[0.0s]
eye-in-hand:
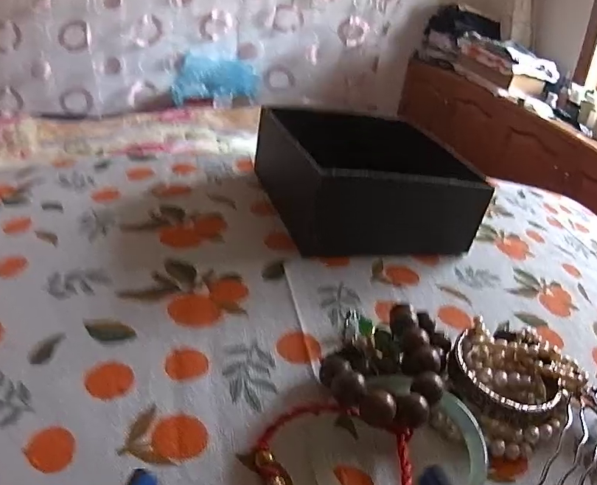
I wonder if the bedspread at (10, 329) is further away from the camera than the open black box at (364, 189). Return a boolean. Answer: false
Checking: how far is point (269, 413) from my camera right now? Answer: Around 17.2 cm.
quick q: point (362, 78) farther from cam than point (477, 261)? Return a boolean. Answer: true
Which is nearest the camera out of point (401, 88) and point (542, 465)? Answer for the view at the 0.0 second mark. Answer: It looks like point (542, 465) is nearer.
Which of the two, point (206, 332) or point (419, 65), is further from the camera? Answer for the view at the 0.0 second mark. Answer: It's point (419, 65).
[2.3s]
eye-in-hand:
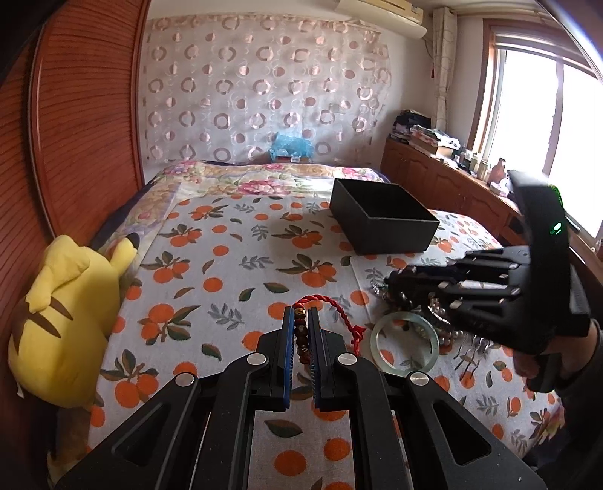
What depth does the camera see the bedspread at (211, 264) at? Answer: 25.4 cm or so.
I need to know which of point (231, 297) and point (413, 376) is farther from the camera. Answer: Point (231, 297), by depth.
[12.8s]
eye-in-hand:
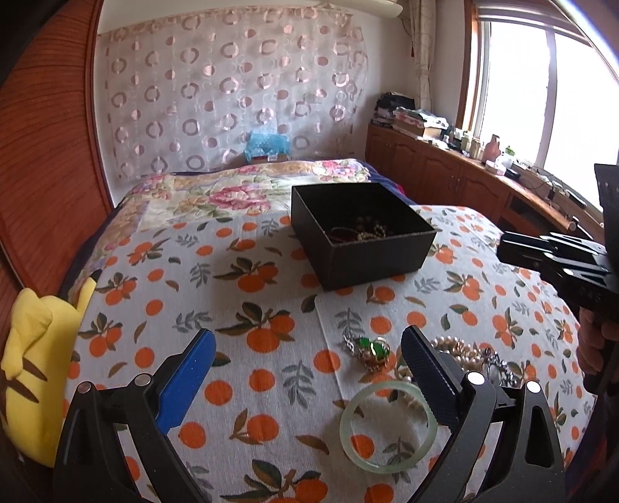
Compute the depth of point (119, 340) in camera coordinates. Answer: Around 16.3 cm.
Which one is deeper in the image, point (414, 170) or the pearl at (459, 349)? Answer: That would be point (414, 170).
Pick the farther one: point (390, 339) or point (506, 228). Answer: It's point (506, 228).
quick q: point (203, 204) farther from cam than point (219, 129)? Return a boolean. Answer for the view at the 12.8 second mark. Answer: false
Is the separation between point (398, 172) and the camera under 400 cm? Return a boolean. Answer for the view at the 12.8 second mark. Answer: true
